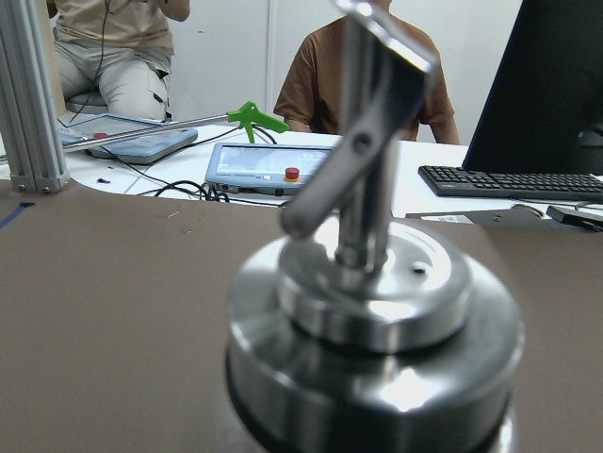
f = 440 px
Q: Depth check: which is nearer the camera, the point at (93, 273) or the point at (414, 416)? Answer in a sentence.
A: Comparing the point at (93, 273) and the point at (414, 416), the smaller distance from the camera belongs to the point at (414, 416).
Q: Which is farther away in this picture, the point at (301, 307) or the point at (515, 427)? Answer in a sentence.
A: Between the point at (515, 427) and the point at (301, 307), the one that lies farther from the camera is the point at (515, 427).
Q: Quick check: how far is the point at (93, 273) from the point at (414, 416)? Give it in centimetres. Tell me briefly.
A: Straight-line distance, the point at (93, 273) to the point at (414, 416): 38.5cm.
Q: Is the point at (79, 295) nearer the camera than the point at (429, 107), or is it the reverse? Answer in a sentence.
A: Of the point at (79, 295) and the point at (429, 107), nearest the camera position is the point at (79, 295).
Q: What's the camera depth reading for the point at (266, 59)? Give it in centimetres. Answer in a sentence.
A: The distance between the lens and the point at (266, 59) is 230.6cm.
